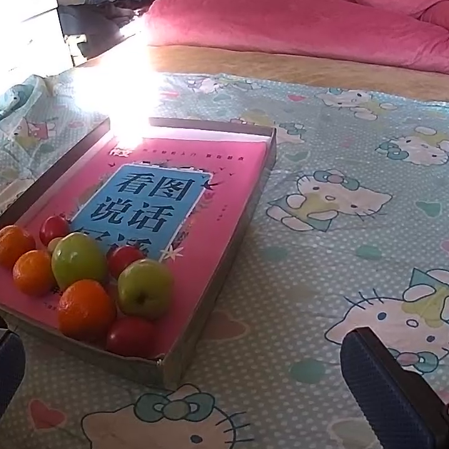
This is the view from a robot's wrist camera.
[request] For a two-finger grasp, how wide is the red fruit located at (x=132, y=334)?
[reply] about 3.1 cm
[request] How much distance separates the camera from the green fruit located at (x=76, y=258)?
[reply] about 27.3 cm
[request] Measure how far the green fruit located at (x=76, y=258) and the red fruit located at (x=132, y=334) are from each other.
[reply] about 7.4 cm
